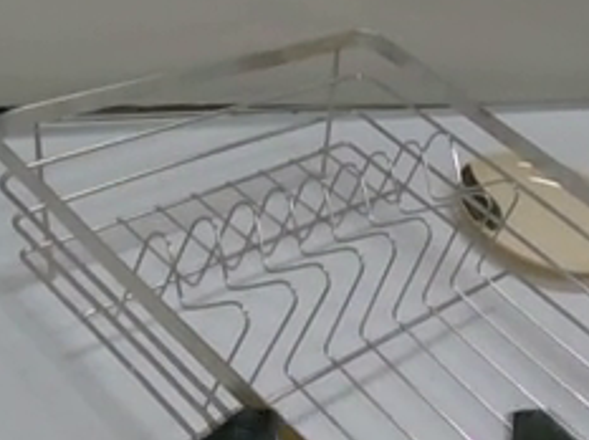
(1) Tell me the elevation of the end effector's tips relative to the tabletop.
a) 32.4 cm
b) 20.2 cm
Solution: a) 32.4 cm
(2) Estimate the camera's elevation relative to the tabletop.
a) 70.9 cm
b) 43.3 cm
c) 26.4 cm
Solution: b) 43.3 cm
